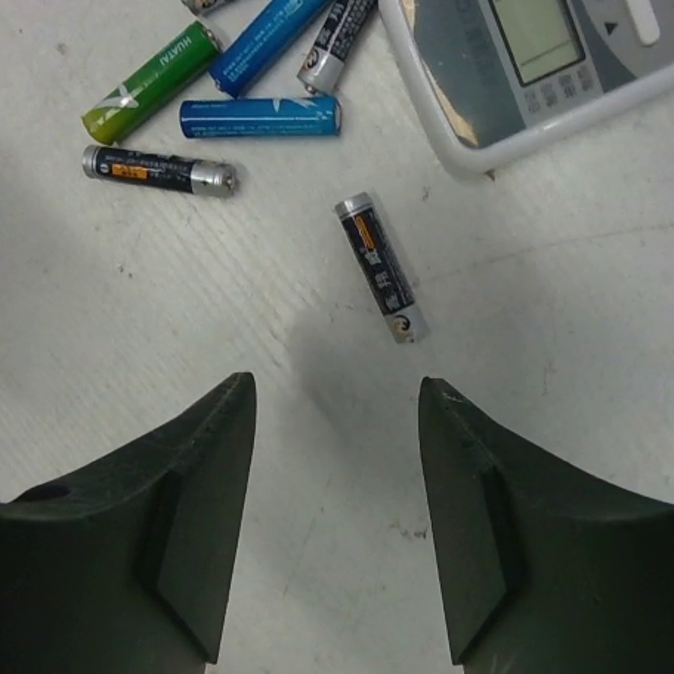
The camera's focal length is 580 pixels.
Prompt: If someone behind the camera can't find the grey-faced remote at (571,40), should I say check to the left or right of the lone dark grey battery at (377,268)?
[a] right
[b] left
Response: [a] right

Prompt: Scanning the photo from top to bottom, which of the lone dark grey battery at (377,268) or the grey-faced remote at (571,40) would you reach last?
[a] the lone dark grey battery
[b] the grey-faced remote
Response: [a] the lone dark grey battery

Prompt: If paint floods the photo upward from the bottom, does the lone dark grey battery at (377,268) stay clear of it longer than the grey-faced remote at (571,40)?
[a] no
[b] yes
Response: [a] no

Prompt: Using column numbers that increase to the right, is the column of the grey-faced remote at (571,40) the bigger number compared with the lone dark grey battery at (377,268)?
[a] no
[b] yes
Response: [b] yes

